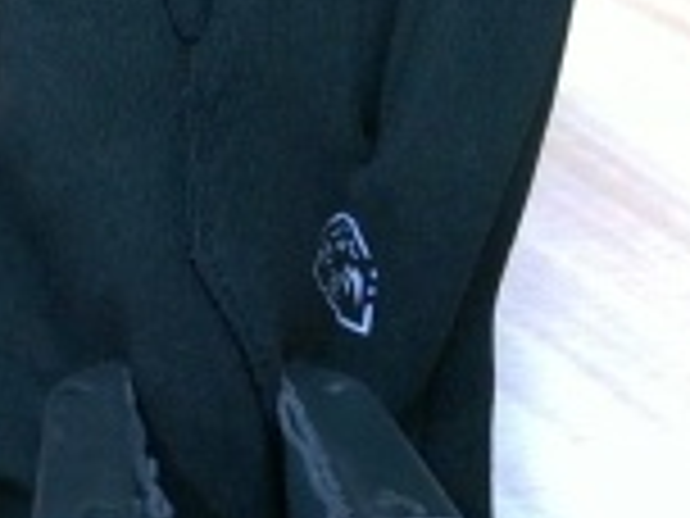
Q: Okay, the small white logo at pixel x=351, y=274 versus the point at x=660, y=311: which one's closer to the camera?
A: The small white logo at pixel x=351, y=274.
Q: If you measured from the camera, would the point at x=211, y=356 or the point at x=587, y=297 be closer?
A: The point at x=211, y=356.
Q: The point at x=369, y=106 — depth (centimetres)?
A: 12.1 centimeters.
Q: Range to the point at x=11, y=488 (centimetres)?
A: 10.6 centimeters.
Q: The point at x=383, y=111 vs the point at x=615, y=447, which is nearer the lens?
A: The point at x=383, y=111.
